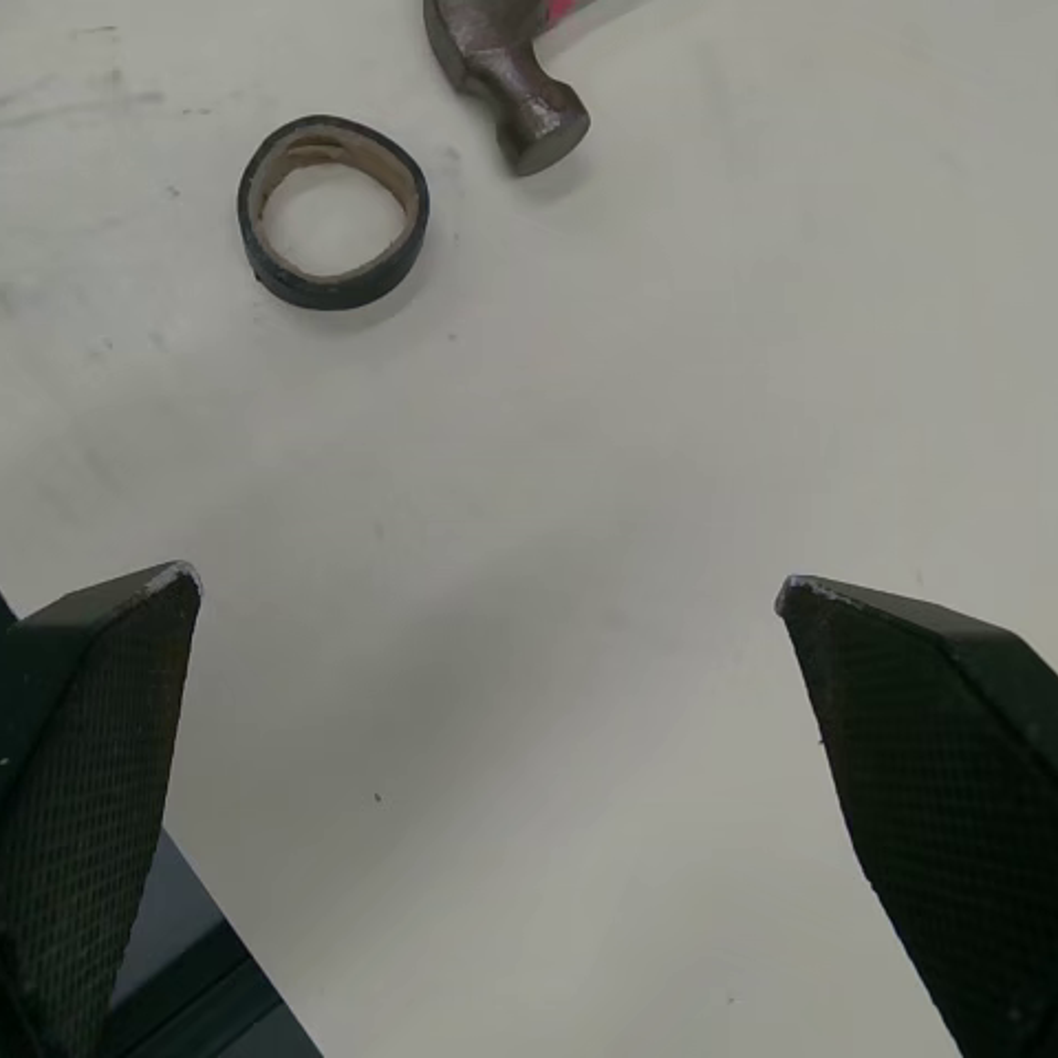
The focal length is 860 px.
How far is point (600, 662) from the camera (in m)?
0.20
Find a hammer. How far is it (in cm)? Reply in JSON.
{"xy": [481, 38], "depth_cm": 19.8}
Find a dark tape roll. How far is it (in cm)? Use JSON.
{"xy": [314, 142], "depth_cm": 20.0}
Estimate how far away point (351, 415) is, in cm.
20.5
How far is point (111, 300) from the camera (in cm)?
20.2
